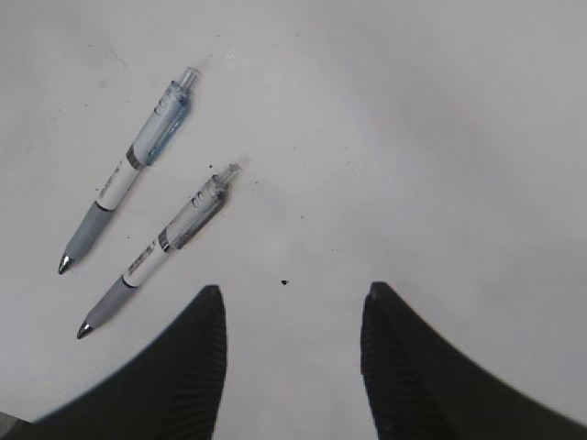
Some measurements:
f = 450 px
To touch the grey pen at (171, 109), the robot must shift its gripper 63 mm left, 17 mm up and 151 mm forward.
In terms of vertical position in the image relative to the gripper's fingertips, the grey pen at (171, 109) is further up.
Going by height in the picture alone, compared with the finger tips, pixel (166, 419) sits lower.
